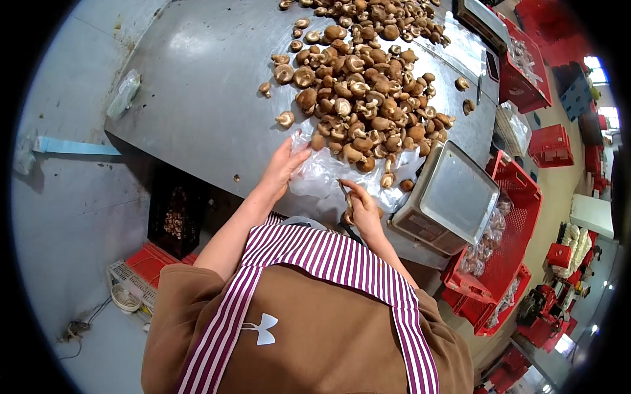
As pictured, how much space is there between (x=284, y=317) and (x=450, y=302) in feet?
5.909

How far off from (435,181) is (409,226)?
0.175 metres

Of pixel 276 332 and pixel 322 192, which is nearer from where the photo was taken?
pixel 276 332

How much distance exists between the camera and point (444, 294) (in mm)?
1423

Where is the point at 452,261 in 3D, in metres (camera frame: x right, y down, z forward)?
(0.553, 0.273, 0.678)

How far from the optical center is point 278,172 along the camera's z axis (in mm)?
393

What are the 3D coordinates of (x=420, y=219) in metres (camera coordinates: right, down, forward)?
(0.312, 0.071, 0.574)

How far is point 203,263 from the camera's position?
1.089 ft

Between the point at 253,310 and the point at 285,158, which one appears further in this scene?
the point at 285,158

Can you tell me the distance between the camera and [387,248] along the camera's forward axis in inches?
16.00

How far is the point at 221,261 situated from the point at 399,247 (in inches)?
22.39

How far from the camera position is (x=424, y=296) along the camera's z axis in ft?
1.154

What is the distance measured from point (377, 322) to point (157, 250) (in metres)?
1.629

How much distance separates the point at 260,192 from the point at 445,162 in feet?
1.690

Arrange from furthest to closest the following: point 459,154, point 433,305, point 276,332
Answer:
point 459,154
point 433,305
point 276,332

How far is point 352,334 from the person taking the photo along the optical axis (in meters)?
0.184

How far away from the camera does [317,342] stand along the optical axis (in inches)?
6.64

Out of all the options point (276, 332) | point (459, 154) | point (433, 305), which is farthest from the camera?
point (459, 154)

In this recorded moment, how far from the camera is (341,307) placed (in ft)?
0.712

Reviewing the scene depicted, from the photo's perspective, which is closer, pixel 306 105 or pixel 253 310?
pixel 253 310

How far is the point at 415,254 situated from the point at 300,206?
1.486 ft

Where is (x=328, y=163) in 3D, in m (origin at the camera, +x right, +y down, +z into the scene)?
(0.020, -0.081, 0.496)

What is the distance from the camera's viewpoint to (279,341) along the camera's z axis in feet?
0.533
